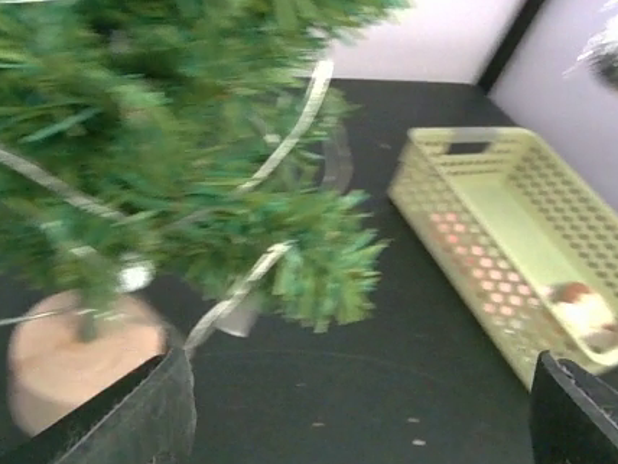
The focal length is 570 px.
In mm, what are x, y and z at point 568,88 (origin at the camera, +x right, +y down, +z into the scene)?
(417, -229, 864)

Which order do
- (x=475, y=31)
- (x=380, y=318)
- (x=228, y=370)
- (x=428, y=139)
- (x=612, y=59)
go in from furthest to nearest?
1. (x=475, y=31)
2. (x=428, y=139)
3. (x=380, y=318)
4. (x=228, y=370)
5. (x=612, y=59)

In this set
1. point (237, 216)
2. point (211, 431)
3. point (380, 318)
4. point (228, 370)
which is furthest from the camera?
point (380, 318)

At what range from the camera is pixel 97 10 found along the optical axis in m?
0.18

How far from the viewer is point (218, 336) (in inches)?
17.33

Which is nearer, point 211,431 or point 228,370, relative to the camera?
point 211,431

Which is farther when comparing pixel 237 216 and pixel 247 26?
pixel 237 216

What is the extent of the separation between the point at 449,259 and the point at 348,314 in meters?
0.33

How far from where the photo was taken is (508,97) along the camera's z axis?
962mm

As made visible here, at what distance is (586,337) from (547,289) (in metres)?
0.07

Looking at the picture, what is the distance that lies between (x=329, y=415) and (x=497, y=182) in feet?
1.40

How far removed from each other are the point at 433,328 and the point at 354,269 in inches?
11.46

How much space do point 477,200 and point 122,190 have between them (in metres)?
0.56

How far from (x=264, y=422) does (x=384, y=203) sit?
294mm

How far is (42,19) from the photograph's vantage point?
0.542 ft

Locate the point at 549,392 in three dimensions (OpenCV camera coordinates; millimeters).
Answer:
(36, 24, 84)

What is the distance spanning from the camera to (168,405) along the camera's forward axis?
87 millimetres

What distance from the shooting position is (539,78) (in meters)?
0.90

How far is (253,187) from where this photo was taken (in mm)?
218

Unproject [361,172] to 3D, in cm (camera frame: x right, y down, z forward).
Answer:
(6.1, -6.8, 64.6)

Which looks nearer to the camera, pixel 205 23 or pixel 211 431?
pixel 205 23

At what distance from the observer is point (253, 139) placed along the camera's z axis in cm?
20.4

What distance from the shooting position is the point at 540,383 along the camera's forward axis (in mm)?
88
